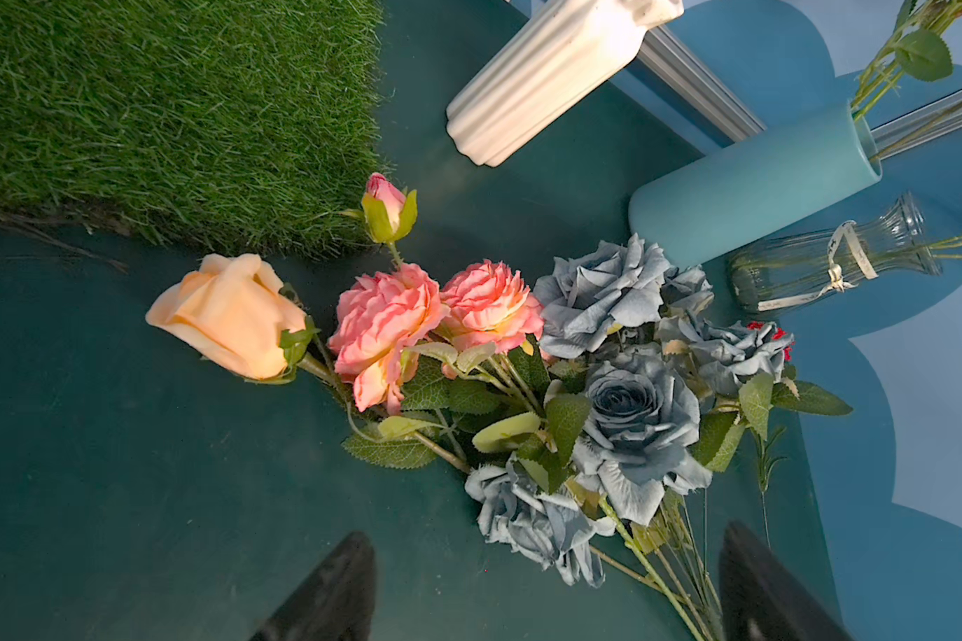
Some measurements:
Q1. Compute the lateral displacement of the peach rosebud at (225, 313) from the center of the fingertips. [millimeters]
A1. Left 130 mm

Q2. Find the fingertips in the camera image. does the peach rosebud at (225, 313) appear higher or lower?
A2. Higher

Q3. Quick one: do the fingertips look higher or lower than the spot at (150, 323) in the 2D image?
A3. Lower

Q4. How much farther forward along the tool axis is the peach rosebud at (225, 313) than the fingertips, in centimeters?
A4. 9.9 cm

